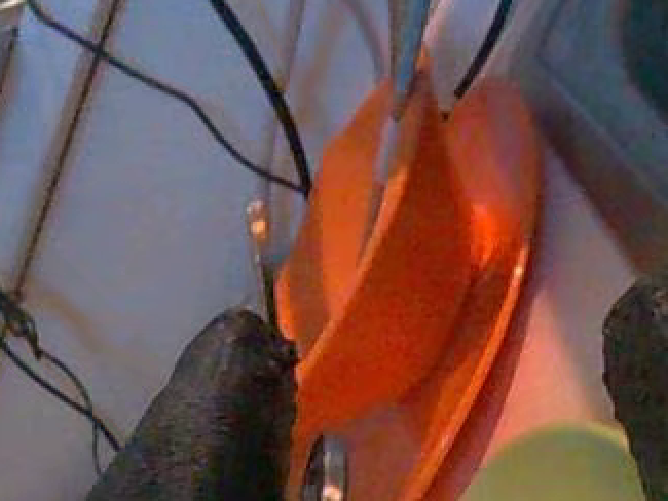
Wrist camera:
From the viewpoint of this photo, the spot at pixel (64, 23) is 0.446 meters away.
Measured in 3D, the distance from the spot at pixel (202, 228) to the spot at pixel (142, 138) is 0.061 meters.
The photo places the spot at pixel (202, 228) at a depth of 0.493 meters.
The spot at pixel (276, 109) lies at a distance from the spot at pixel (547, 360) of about 0.216 meters.
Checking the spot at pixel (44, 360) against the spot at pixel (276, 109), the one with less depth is the spot at pixel (276, 109).
